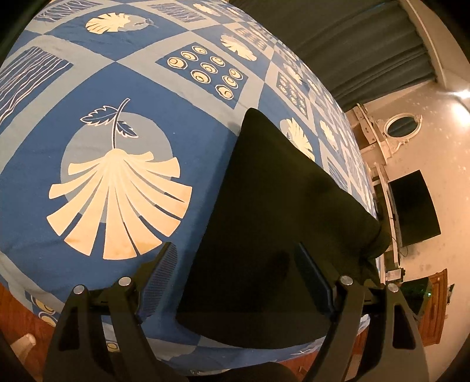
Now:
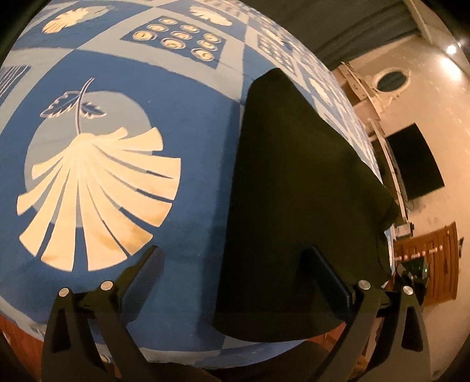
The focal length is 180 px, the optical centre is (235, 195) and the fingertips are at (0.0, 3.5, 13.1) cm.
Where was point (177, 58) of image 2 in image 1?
[202, 94]
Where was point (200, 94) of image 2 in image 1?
[215, 132]
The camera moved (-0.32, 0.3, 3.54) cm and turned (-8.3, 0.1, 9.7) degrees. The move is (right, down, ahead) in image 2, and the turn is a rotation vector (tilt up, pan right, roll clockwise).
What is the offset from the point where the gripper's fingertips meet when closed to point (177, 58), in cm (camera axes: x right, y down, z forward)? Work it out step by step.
Same point in image 1: (202, 94)
Lens distortion: too large to triangulate
Depth by eye ≈ 16.1 cm
Right of the camera ≈ -7.0 cm
Down from the camera ≈ -16.5 cm
Offset = (right, down, depth) - fingertips = (-7.0, -16.5, 16.1) - (0.0, 3.5, 13.1) = (-7.0, -20.0, 3.0) cm
Between the fingers? no
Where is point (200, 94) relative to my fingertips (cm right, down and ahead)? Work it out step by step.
Same point in image 1: (215, 132)
Lens distortion: too large to triangulate
Depth by eye ≈ 16.1 cm
Right of the camera ≈ -3.6 cm
Down from the camera ≈ -10.5 cm
Offset = (right, down, depth) - fingertips = (-3.6, -10.5, 16.1) - (0.0, 3.5, 13.1) = (-3.6, -14.0, 3.0) cm
Between the fingers? no
